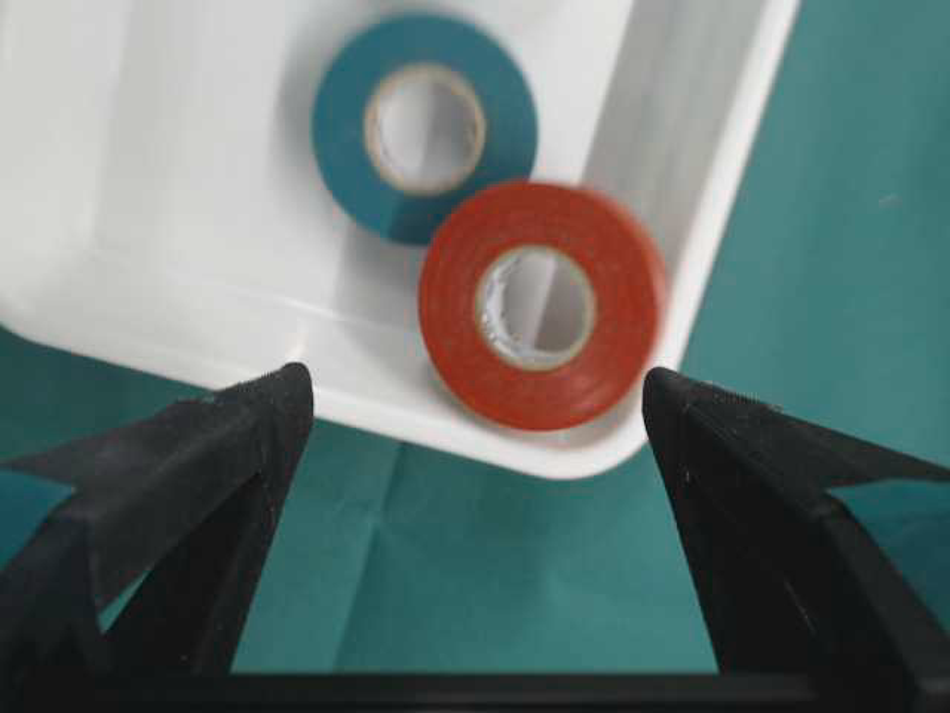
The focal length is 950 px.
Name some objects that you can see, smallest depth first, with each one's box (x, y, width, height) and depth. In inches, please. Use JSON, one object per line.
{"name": "red electrical tape roll", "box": [419, 183, 246, 248], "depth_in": 10.5}
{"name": "blue electrical tape roll", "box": [312, 13, 225, 231], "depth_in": 11.3}
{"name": "white plastic tray", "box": [0, 0, 796, 478], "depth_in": 12.5}

